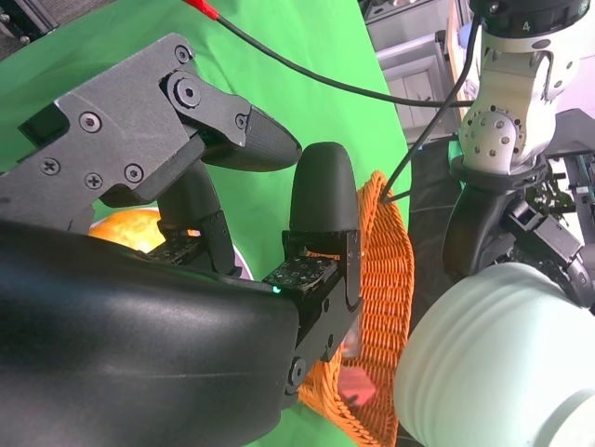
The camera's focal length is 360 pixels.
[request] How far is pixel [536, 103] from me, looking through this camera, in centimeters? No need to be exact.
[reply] 26
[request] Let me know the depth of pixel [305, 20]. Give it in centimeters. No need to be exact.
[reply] 51
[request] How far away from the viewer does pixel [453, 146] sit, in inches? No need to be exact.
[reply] 51
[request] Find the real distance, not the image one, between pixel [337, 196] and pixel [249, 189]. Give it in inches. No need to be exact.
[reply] 9
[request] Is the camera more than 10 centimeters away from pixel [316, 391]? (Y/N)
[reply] Y.
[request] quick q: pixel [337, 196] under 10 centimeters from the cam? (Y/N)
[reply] N.
